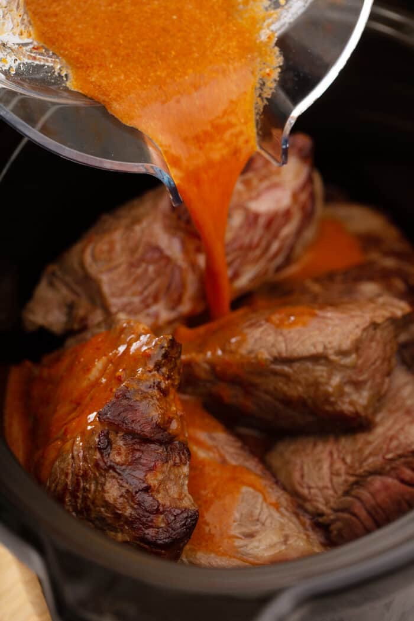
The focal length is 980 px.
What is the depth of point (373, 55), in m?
0.419
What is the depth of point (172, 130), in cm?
35.4
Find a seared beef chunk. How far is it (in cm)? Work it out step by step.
Position in the image: (173, 254)
Endpoints: (24, 316), (320, 191)
Size in pixels = sqrt((320 - 24)^2 + (316 - 191)^2) = 321 px
Real size ≈ 13.5 cm
Distance from the camera = focal length * real size / size in pixels = 980 * 13.5 / 321 = 41.2 cm
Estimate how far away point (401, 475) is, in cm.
35.1
